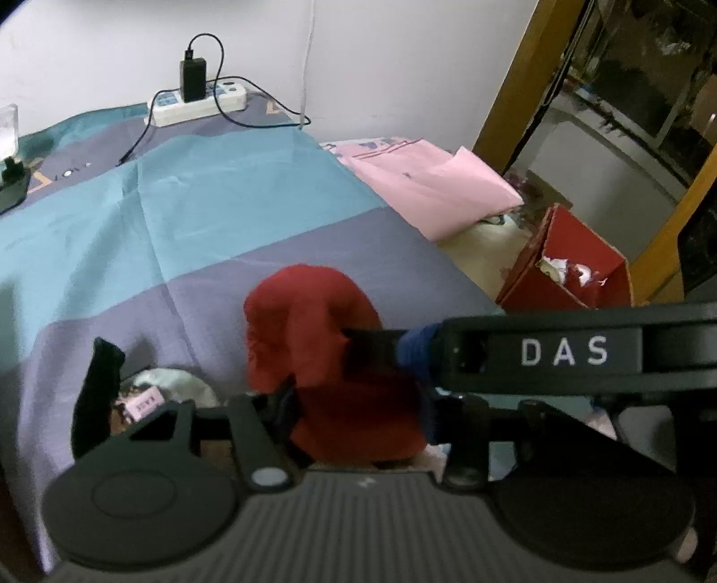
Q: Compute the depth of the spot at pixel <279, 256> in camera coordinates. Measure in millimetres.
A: Looks like 282 mm.
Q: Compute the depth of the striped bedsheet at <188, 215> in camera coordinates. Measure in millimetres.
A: Looks like 284 mm.
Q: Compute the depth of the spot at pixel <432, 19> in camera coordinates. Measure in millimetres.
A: Looks like 624 mm.
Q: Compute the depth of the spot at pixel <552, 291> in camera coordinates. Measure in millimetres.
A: Looks like 375 mm.
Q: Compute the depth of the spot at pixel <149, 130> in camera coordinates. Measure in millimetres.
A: Looks like 369 mm.
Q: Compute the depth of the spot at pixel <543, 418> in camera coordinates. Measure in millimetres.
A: Looks like 82 mm.
